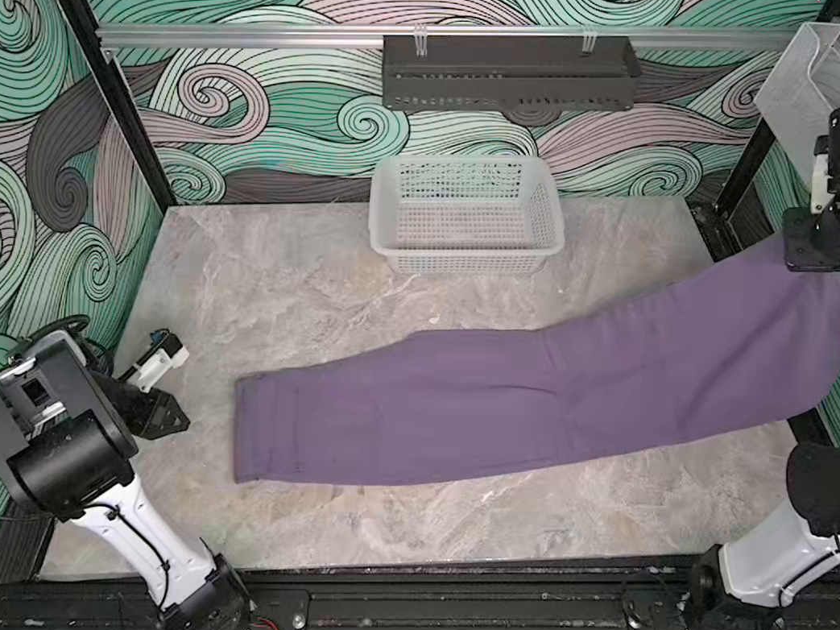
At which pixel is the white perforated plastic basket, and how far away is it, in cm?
(426, 213), 121.9 cm
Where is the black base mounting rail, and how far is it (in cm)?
(30, 623), 75.9 cm
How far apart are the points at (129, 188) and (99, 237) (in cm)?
14.2
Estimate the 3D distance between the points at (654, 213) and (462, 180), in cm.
40.6
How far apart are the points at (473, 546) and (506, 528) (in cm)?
5.4
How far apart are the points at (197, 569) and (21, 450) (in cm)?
24.1
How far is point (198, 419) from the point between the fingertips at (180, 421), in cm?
2.9
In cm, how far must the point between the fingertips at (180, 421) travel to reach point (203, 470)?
8.3
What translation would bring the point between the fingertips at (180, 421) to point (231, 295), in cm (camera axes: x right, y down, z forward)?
1.9, -18.3, 18.5
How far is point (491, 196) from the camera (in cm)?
122.3
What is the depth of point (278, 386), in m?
0.952
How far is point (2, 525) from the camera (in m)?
0.791
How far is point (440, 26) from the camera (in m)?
0.976
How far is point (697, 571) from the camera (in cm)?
68.4
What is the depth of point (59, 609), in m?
0.765
